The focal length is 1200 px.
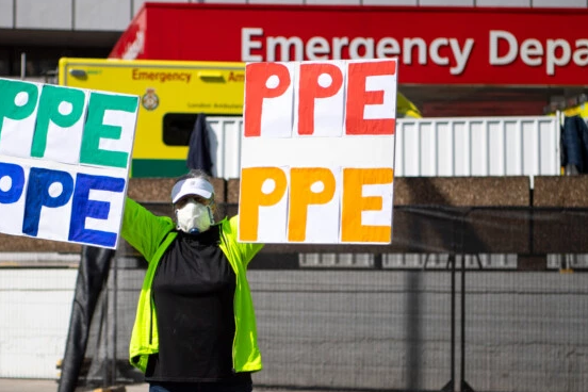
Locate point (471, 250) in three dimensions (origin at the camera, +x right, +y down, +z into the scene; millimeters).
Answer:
(1888, 588, 12918)

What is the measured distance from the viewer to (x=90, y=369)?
13.7 meters

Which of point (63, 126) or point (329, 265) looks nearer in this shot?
point (63, 126)

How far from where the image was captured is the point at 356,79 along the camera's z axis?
21.8ft

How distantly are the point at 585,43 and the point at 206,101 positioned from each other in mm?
5106

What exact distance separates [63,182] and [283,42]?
9389 millimetres

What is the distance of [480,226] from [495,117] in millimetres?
2746

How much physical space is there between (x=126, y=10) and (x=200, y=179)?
93.2 ft

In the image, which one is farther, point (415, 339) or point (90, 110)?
point (415, 339)

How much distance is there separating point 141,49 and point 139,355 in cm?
1039

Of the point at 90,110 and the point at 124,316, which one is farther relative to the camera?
the point at 124,316

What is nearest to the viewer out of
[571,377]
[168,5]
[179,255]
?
[179,255]

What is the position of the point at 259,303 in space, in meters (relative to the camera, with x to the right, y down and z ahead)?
(-0.39, 1.21, 13.52)

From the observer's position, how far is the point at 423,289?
13.2 meters

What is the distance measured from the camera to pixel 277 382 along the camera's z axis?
13.4 metres

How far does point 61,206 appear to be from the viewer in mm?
6460

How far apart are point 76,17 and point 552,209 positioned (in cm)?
2302

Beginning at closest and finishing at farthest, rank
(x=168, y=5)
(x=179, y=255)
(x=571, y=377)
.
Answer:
(x=179, y=255) < (x=571, y=377) < (x=168, y=5)

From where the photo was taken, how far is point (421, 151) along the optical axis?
15.1 metres

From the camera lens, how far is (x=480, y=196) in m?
14.2

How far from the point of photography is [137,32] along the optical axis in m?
16.1

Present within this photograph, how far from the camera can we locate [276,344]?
13.4 metres

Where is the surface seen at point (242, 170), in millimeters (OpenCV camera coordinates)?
(-291, -141, 6736)
